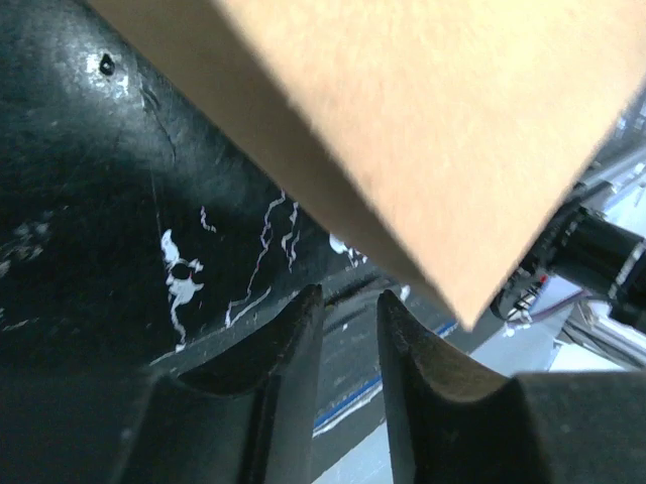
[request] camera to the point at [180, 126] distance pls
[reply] ~11.0 centimetres
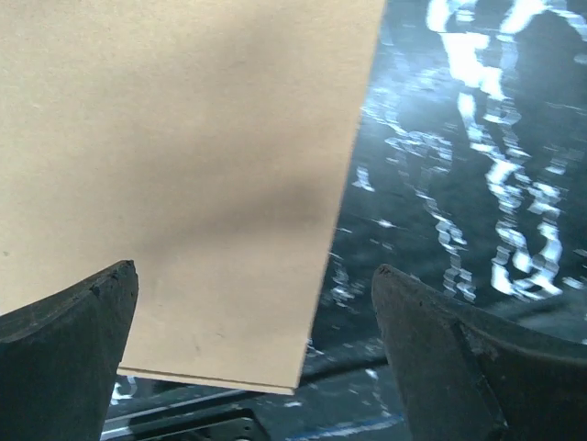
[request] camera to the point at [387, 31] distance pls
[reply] ~20.8 centimetres
